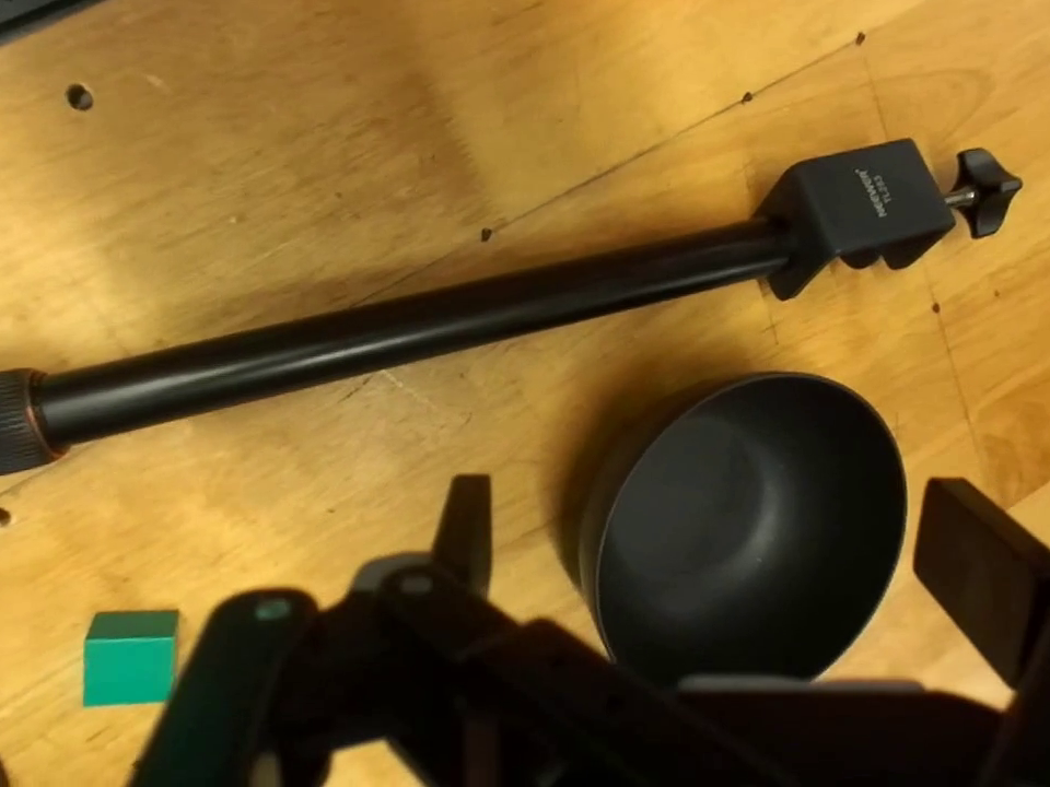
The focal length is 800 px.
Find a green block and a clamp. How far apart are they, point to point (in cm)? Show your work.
Green block: at (129, 658), depth: about 33.8 cm
Clamp: at (413, 327), depth: about 32.5 cm
Gap across the image: about 18.5 cm
Depth gap = 33.8 - 32.5 = 1.3 cm
Straight-line distance = sqrt(gap across the image^2 + depth gap^2) = sqrt(18.5^2 + 1.3^2) = 18.5 cm
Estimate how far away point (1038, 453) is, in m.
0.50
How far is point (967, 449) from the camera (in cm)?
48.5
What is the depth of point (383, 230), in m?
0.35
